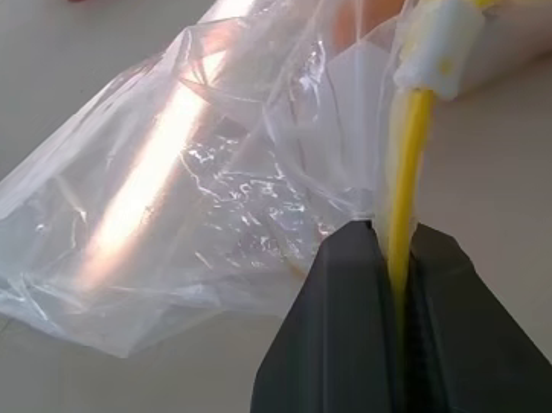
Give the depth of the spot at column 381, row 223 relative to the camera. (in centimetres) 7.9cm.
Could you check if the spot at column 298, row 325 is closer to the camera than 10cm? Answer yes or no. Yes.
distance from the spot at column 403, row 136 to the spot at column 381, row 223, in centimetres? 1.2cm.
